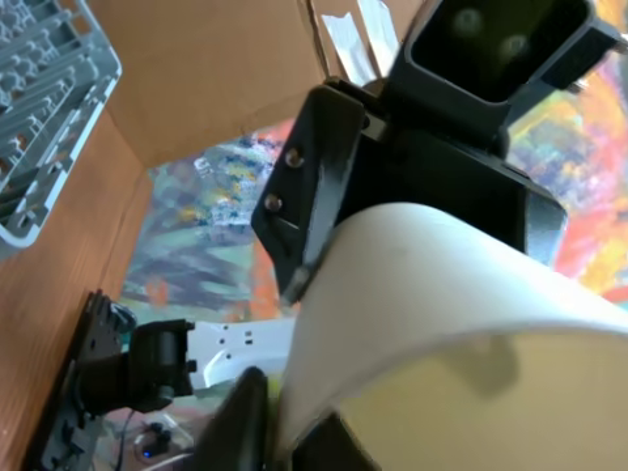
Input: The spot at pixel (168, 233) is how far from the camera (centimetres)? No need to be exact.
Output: 101 cm.
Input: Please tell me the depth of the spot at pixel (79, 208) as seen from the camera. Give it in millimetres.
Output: 614 mm.
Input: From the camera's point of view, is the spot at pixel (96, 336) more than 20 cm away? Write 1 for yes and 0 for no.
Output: 1
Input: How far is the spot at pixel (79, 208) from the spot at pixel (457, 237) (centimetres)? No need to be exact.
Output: 64 cm.
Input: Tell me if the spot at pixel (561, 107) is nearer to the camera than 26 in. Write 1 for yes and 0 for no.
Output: 0
